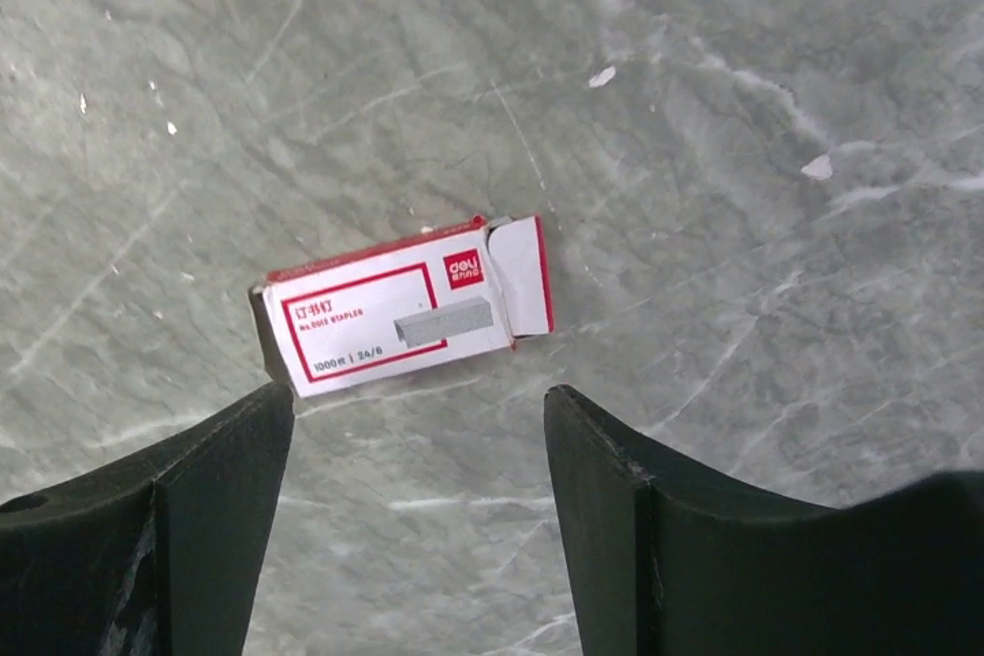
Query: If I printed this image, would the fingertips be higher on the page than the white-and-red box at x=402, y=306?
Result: no
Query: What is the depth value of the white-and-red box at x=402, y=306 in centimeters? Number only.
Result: 17.2
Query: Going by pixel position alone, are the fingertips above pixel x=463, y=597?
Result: yes
